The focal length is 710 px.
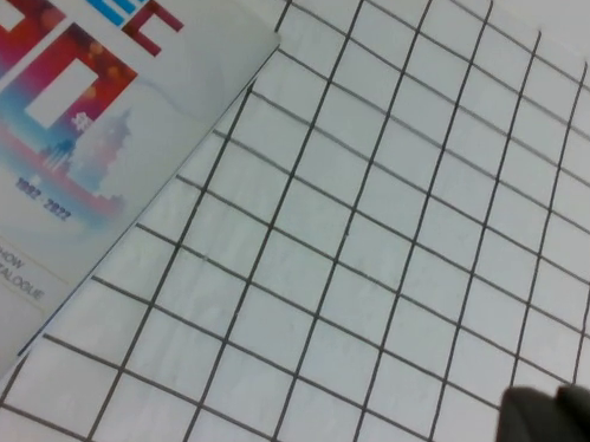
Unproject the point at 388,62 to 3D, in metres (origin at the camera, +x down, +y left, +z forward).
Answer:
(-0.113, -0.066, 0.521)

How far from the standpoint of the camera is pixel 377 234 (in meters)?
0.475

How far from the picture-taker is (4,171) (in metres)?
0.381

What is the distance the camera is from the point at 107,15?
1.424 feet

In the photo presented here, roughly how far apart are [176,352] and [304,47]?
0.227m

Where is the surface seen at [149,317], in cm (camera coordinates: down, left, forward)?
(5.4, 8.2, 39.8)

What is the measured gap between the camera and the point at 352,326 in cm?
44.7

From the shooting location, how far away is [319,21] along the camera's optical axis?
19.95 inches

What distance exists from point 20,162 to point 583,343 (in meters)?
0.395

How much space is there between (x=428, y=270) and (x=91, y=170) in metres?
0.228

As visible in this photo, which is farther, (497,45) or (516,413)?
(497,45)

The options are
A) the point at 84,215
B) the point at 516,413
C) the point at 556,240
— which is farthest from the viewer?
the point at 556,240

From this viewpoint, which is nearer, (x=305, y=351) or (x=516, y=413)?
(x=516, y=413)

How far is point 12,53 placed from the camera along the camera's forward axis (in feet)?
1.320

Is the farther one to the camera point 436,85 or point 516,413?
point 436,85

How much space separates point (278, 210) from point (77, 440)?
18.0 cm

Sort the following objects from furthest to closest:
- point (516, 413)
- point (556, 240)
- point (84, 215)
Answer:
1. point (556, 240)
2. point (84, 215)
3. point (516, 413)

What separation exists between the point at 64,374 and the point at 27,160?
0.117 metres

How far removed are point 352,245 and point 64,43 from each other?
214 mm

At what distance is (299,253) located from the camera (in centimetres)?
44.8

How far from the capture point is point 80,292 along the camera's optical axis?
38.7 centimetres

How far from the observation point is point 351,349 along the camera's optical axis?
1.451 ft

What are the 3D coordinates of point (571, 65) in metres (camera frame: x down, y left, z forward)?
(-0.123, -0.220, 0.591)
